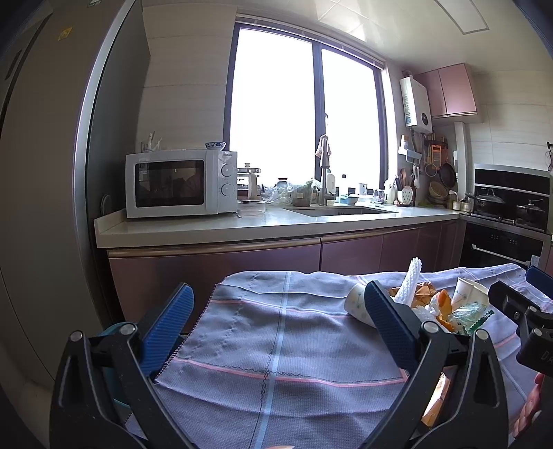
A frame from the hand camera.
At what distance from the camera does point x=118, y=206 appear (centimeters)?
About 67.9 centimeters from the camera.
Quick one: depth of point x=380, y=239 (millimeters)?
865 millimeters, roughly.
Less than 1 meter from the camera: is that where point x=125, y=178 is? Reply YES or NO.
YES
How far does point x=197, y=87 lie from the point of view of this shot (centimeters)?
About 97.5 centimeters from the camera.
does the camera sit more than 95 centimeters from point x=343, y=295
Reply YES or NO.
NO
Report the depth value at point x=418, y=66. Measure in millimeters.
I'd say 1388 millimeters.
